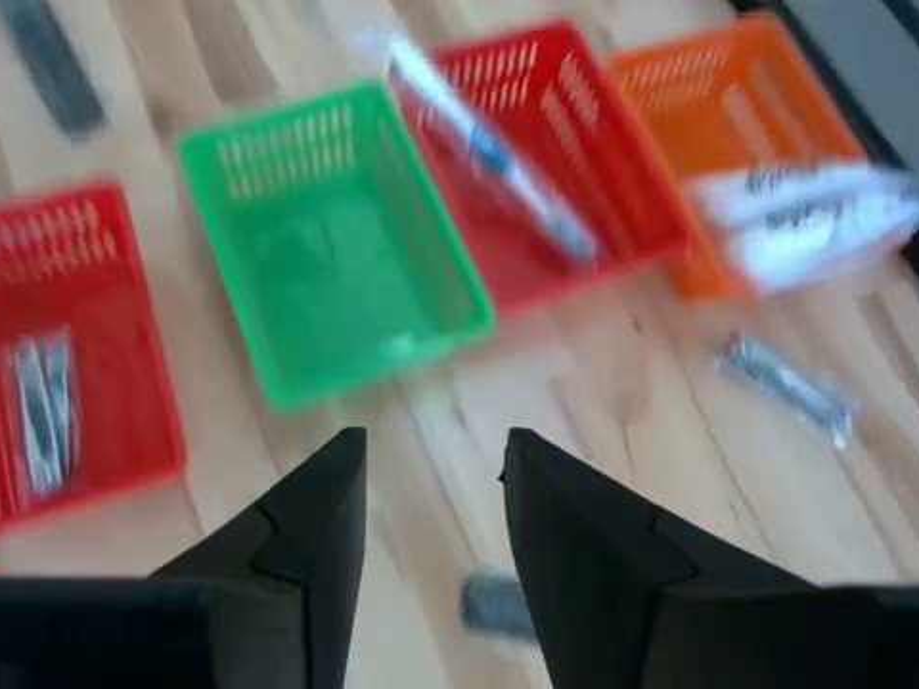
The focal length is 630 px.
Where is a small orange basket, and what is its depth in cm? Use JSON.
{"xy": [724, 87], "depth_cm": 39.0}
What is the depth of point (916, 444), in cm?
34.7
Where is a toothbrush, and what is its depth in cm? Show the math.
Location: (561, 226)
Opposite edges: (386, 37), (593, 259)
Span in pixels = sqrt((593 - 386)^2 + (259 - 37)^2) = 304 px
Actual span ≈ 16.3 cm
Depth = focal length * actual span / span in pixels = 630 * 16.3 / 304 = 33.8 cm
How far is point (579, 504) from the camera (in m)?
0.075
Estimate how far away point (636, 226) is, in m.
0.345
